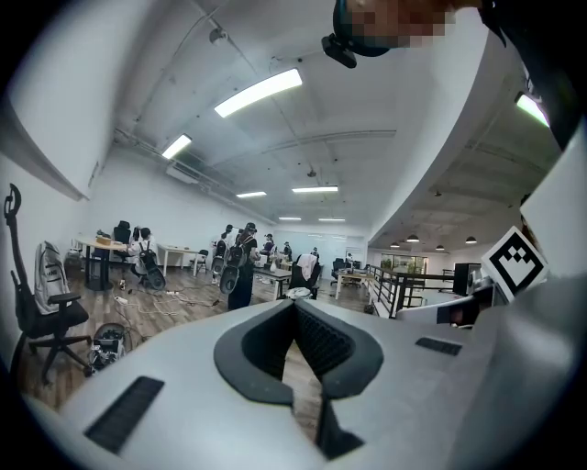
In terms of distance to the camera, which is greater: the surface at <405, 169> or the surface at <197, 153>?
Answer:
the surface at <197, 153>
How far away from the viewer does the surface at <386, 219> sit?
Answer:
2.99 m
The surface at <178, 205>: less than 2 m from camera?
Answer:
no
